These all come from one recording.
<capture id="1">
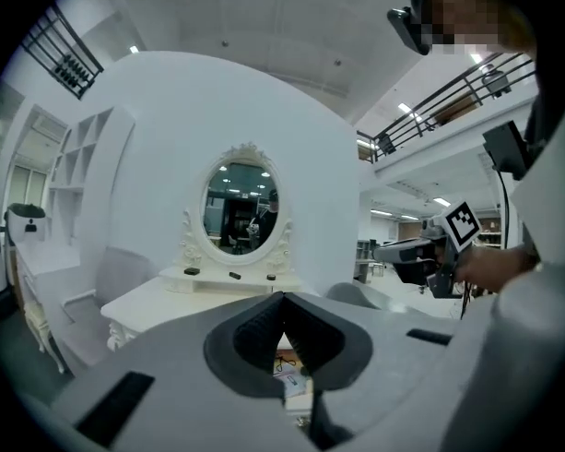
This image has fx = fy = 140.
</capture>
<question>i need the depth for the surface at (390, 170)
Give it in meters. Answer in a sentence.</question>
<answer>The scene depth at the surface at (390, 170) is 2.44m.</answer>
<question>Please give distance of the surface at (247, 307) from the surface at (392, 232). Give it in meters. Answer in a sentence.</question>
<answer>The distance of the surface at (247, 307) from the surface at (392, 232) is about 6.97m.</answer>
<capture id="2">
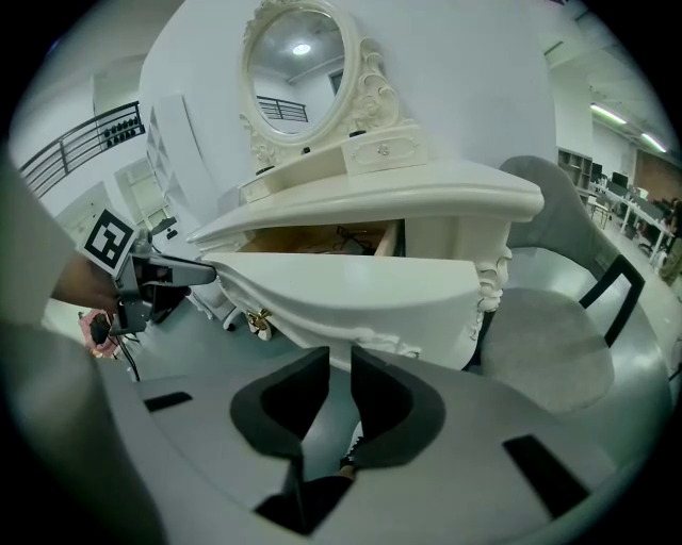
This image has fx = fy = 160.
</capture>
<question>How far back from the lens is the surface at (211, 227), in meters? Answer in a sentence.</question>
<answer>The surface at (211, 227) appears at a camera distance of 0.44m.</answer>
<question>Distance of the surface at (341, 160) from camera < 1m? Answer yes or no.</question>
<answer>Yes</answer>
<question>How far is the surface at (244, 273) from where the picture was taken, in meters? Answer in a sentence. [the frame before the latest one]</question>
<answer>The distance from the camera to the surface at (244, 273) is 0.73m.</answer>
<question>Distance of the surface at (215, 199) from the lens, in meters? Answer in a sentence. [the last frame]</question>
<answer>The surface at (215, 199) sits 1.02m from the camera.</answer>
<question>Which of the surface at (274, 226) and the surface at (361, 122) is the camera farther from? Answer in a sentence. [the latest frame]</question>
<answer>Between the surface at (274, 226) and the surface at (361, 122), the more distant from the lens is the surface at (361, 122).</answer>
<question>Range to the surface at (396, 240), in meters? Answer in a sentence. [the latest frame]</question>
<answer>The surface at (396, 240) is at a depth of 0.20m.</answer>
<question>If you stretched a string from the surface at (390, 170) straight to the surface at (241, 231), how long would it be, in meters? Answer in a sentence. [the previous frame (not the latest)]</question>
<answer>The estimated distance from the surface at (241, 231) to the surface at (390, 170) is 3.29m.</answer>
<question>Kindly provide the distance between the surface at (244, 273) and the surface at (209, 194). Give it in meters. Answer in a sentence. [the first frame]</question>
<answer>The surface at (244, 273) and the surface at (209, 194) are 0.50m apart.</answer>
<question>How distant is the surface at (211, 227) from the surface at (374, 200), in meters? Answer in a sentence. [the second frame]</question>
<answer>Measured point to point, the surface at (374, 200) and the surface at (211, 227) are 0.55m apart.</answer>
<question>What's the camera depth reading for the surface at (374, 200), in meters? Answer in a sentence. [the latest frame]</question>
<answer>By my estimate, the surface at (374, 200) is 0.14m from the camera.</answer>
